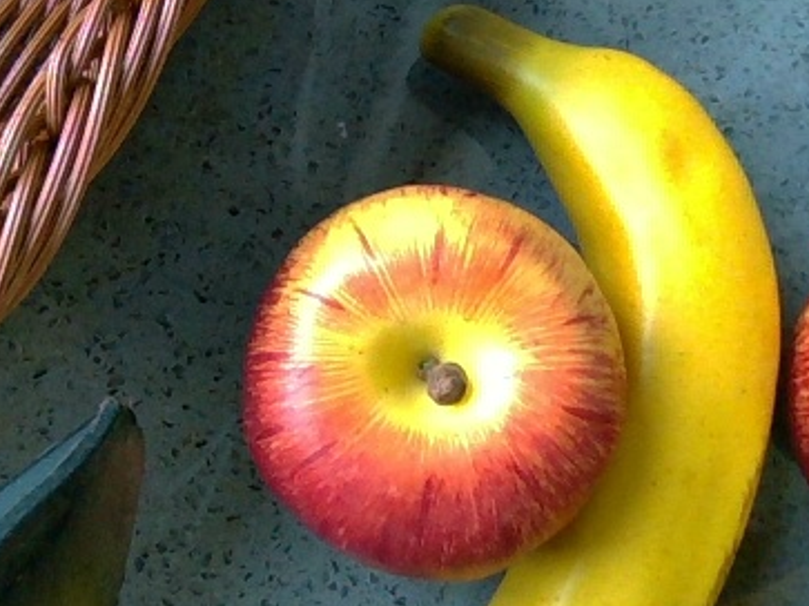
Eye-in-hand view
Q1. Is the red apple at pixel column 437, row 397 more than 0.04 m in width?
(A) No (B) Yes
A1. (B)

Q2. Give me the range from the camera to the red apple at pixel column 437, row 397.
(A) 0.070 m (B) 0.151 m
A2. (B)

